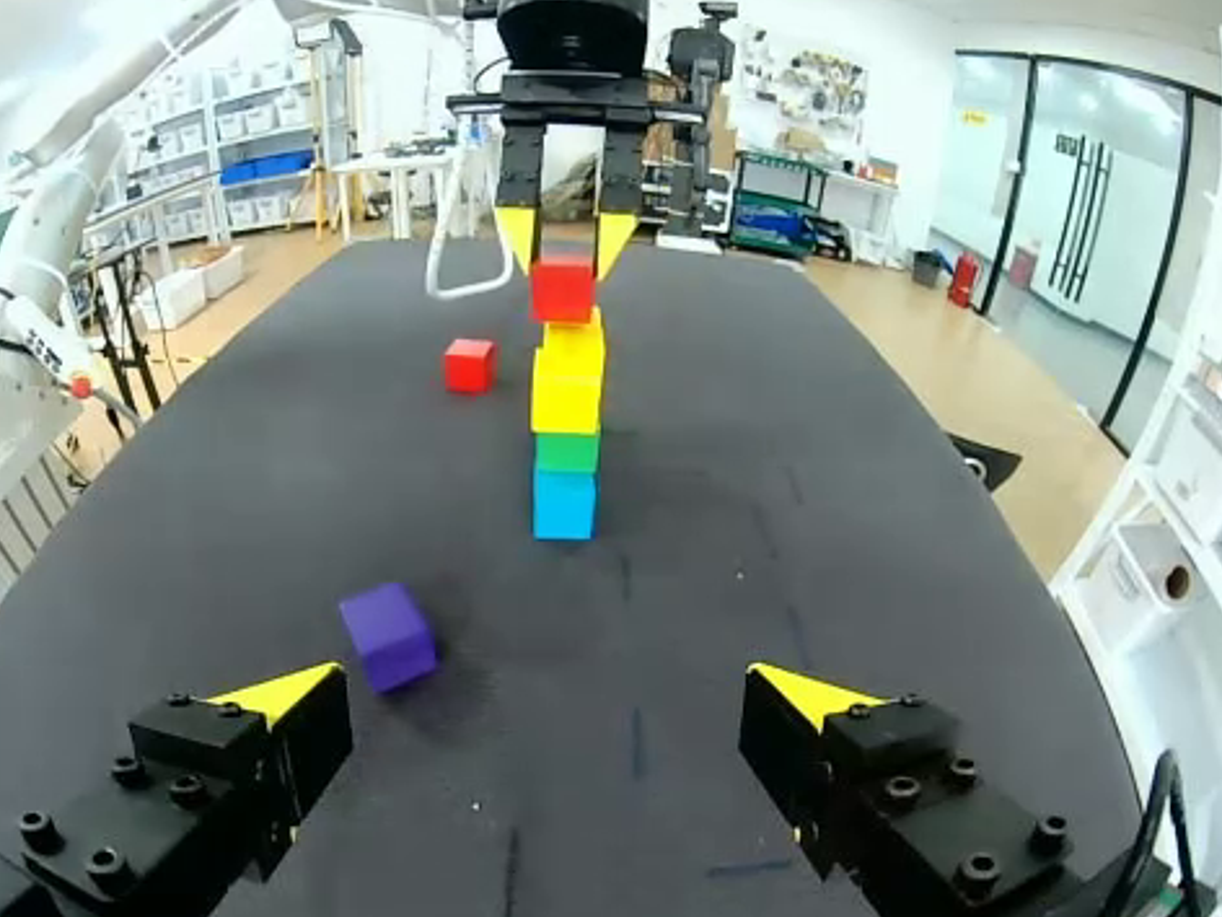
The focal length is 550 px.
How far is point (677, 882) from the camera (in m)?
0.150
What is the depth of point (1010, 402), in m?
2.040
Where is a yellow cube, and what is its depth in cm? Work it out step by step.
Location: (563, 397)
Edge pixels: (535, 390), (602, 394)
Apparent size = √((602 - 535)² + (394 - 390)²) = 67 px
Real size ≈ 3.0 cm
Distance from the camera = focal length × real size / apparent size = 550 × 3.0 / 67 = 24.6 cm
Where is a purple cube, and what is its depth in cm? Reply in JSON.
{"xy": [389, 635], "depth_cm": 19.5}
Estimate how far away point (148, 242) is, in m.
1.068
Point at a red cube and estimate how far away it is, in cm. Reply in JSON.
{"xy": [563, 278], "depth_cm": 25.7}
